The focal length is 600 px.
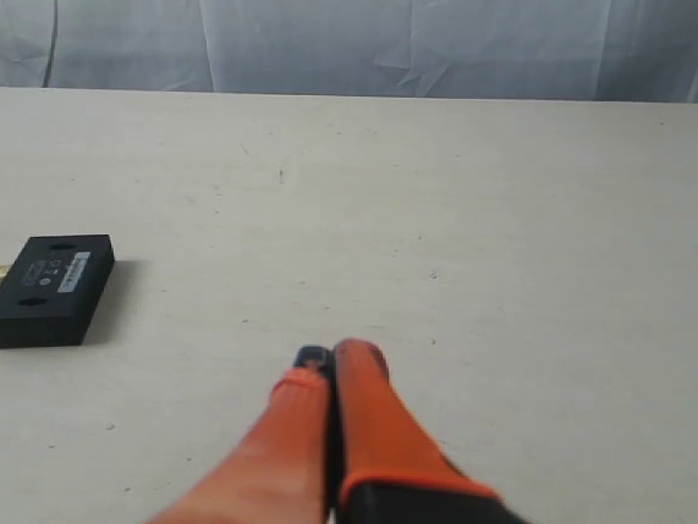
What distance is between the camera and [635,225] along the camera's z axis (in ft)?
1.541

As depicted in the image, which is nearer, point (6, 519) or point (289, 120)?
point (6, 519)

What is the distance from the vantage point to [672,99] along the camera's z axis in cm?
73.2

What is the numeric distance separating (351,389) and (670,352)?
0.330m

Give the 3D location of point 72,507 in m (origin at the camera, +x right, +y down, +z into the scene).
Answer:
(-0.126, 0.112, 0.282)

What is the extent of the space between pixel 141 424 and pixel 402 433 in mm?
266

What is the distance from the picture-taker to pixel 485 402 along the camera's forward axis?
0.333 metres

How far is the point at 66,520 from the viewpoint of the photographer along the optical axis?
0.909 feet

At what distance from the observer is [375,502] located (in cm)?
6.8

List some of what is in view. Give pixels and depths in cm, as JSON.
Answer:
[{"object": "box", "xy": [49, 288], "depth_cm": 36.3}]

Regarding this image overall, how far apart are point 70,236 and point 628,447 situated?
35.9cm

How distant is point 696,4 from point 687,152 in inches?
8.55

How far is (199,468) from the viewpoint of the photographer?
0.299 meters

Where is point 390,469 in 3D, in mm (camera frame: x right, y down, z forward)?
(5, 25, 76)

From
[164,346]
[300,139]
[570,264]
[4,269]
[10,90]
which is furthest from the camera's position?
[10,90]

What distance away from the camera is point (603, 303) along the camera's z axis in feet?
1.305

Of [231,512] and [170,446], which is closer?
[231,512]

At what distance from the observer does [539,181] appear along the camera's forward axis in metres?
0.519
